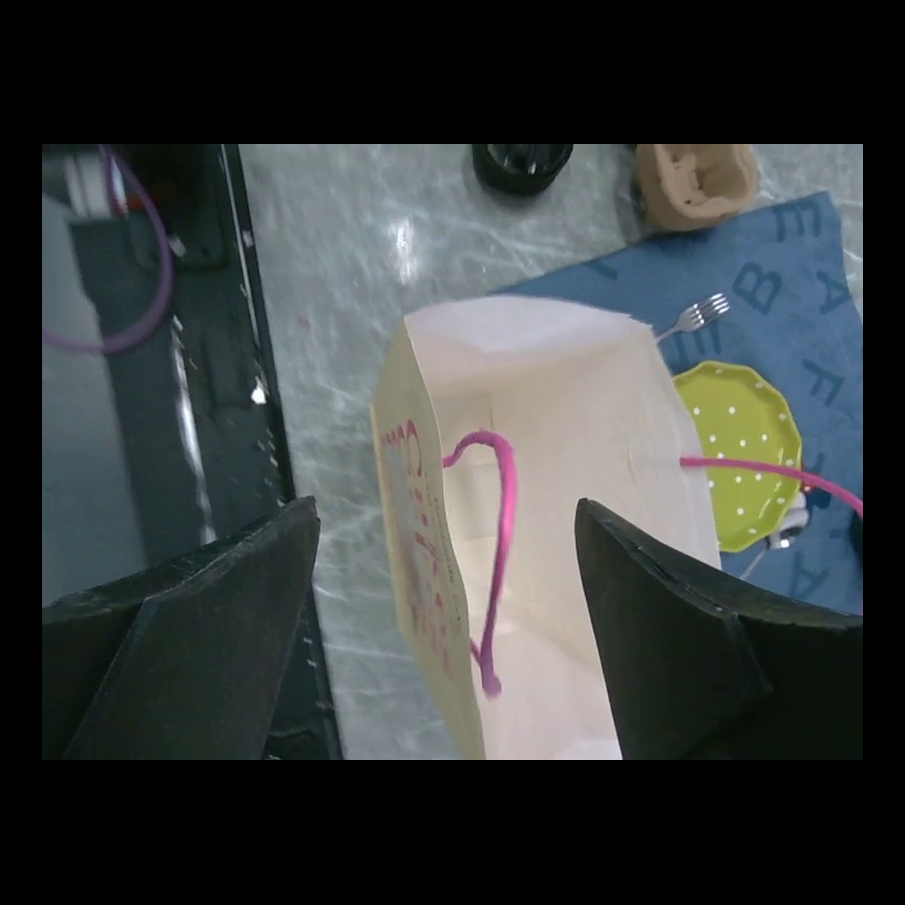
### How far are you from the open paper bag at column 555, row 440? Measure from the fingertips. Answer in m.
0.227 meters

